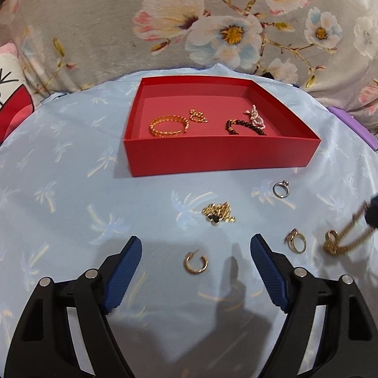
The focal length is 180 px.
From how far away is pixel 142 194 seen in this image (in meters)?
0.176

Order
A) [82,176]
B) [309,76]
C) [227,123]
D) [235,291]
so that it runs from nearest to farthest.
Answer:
[235,291] → [82,176] → [227,123] → [309,76]

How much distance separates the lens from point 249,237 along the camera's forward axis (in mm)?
148

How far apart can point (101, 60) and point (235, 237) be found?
526 mm

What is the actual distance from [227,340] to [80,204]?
180 mm

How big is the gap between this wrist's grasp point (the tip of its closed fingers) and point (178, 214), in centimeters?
3.5

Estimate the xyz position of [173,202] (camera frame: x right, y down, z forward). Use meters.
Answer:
(-0.015, 0.013, 0.170)

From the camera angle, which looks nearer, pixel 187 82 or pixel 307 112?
pixel 187 82

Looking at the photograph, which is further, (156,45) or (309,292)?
(156,45)

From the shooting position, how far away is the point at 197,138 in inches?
6.40

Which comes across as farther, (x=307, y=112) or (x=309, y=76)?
(x=309, y=76)

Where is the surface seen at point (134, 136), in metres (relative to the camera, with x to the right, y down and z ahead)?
(-0.066, -0.063, 0.200)

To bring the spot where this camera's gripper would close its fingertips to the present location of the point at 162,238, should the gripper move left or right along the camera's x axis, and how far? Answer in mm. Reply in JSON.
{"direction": "left", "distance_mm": 26}

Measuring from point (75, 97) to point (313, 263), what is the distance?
0.532 metres

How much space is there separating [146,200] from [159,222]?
0.094 feet

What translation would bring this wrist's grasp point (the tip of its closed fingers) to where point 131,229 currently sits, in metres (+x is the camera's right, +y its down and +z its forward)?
(-0.054, 0.000, 0.018)

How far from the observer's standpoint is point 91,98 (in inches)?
12.72

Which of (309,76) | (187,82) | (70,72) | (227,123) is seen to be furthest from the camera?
(309,76)

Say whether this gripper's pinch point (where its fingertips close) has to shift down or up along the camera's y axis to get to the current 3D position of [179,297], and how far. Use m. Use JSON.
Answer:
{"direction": "down", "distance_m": 0.044}

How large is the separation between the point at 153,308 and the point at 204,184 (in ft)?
0.424

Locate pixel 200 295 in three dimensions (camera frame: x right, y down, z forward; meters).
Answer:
(0.008, 0.078, 0.113)

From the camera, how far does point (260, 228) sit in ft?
0.505

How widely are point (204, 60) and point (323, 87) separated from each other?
0.428 m

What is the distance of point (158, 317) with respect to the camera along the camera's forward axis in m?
0.101

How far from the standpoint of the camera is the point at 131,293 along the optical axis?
0.364ft

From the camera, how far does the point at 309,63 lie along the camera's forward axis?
386mm

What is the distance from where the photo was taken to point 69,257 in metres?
0.122
